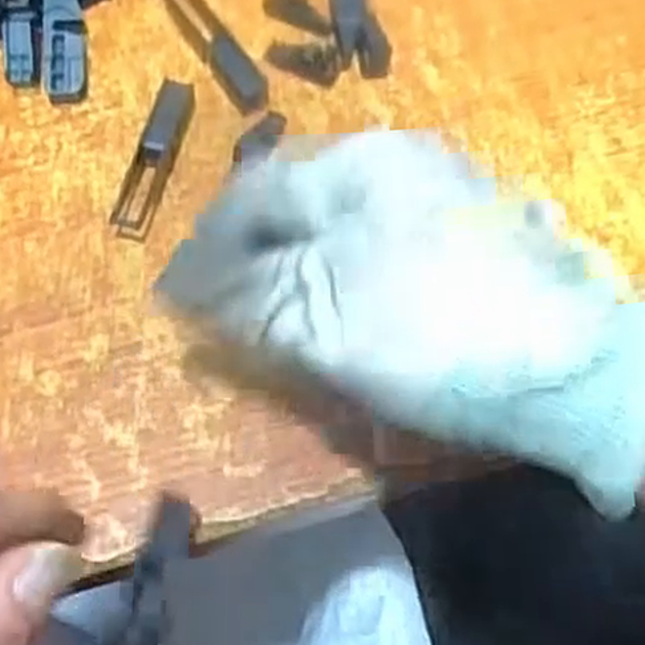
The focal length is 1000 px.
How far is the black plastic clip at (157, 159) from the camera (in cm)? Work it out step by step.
Edges: (183, 82), (125, 237)
Actual size ≈ 6.4 cm
Size in pixels = √((183 − 125)² + (237 − 82)²) = 165 px
Distance = focal length × actual size ÷ size in pixels = 1000 × 6.4 ÷ 165 = 38.8 cm
